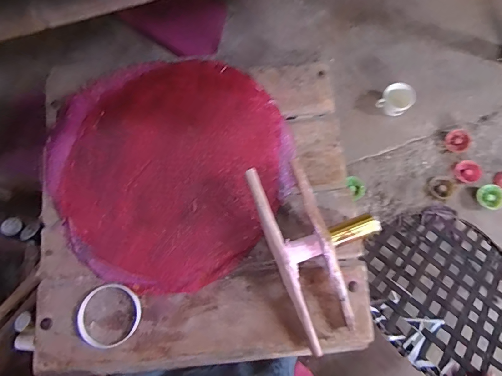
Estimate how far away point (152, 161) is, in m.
0.557
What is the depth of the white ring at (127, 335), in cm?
51.7
